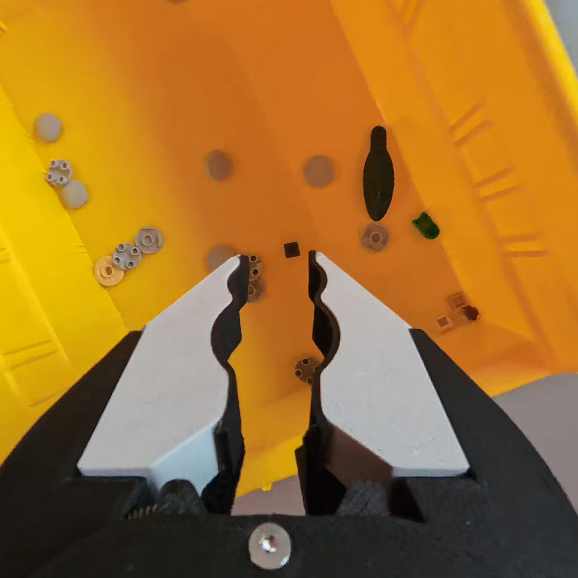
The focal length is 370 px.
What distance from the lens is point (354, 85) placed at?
19.2cm

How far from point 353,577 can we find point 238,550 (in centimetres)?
1.5

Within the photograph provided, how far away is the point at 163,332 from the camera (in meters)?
0.094

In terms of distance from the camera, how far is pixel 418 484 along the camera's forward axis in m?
0.062

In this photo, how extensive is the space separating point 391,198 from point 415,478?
6.05 inches

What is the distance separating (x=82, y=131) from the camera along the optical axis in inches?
8.13

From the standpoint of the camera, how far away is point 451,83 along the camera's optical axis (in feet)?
0.427

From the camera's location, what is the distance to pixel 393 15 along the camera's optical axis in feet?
0.471

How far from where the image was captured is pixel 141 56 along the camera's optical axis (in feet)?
0.656

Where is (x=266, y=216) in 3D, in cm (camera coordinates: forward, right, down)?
(20.3, -1.2, -4.0)

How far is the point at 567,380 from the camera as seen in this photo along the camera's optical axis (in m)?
0.199

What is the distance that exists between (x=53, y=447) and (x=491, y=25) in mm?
148

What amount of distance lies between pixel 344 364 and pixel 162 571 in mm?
51

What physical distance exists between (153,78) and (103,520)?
0.704 ft

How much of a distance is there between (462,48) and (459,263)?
3.88 inches

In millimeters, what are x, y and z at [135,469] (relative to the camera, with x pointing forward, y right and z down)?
(63, -27, 31)

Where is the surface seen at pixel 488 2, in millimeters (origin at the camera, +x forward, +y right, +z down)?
(102, 54, -78)

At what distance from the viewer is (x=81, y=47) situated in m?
0.202
